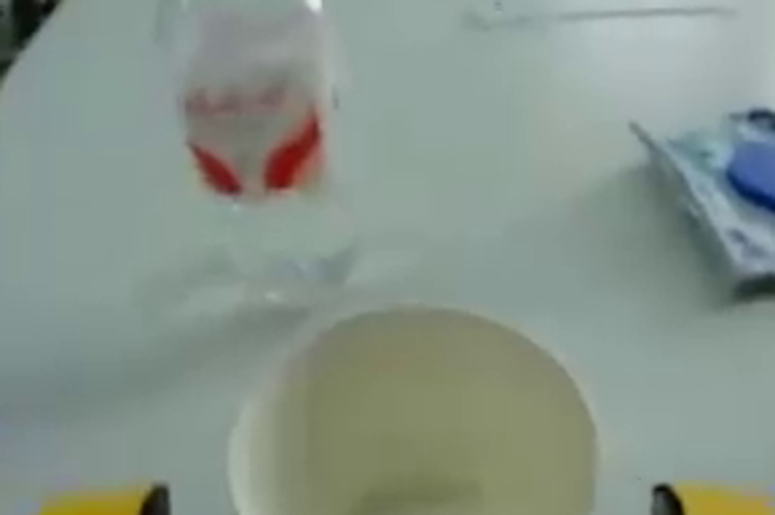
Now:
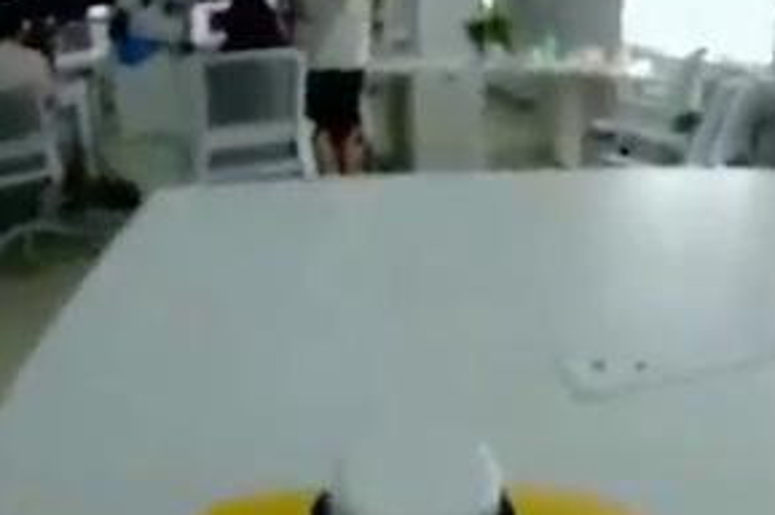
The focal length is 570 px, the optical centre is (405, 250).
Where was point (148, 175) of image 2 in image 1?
out of view
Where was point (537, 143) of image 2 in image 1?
out of view
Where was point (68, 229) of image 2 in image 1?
hidden
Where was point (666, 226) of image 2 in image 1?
out of view
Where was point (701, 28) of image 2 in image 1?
out of view
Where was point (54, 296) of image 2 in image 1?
hidden
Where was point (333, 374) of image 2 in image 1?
hidden
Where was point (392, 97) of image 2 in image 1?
out of view
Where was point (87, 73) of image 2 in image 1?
out of view
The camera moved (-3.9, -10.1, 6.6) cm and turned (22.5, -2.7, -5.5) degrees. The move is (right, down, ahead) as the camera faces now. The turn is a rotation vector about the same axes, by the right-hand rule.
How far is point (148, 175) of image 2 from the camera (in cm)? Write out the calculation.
Match in image 1: out of view, so can't triangulate
Depth: about 360.5 cm
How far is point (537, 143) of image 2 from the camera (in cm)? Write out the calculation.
Match in image 1: out of view, so can't triangulate
Depth: about 379.1 cm
